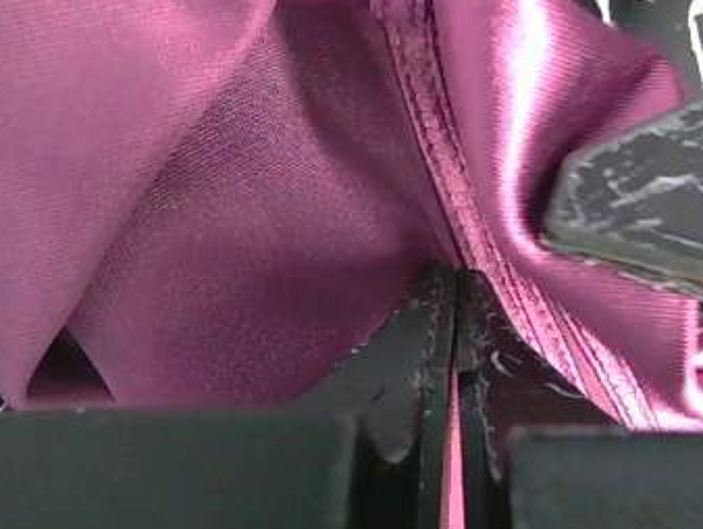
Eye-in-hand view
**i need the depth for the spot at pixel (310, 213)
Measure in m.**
0.13 m

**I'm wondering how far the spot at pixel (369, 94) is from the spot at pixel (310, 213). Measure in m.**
0.02 m

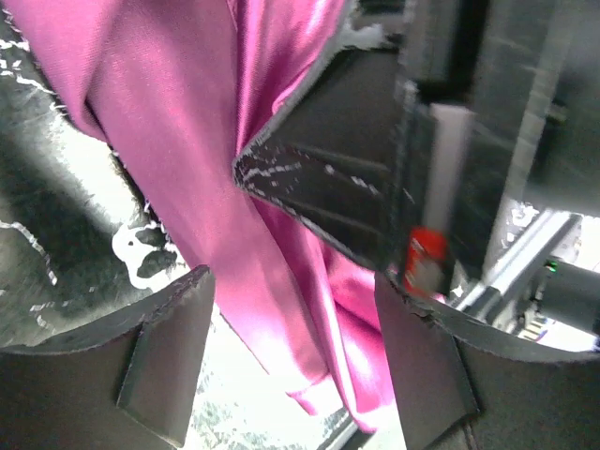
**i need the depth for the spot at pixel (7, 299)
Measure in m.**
0.13 m

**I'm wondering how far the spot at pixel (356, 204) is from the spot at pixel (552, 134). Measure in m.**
0.05 m

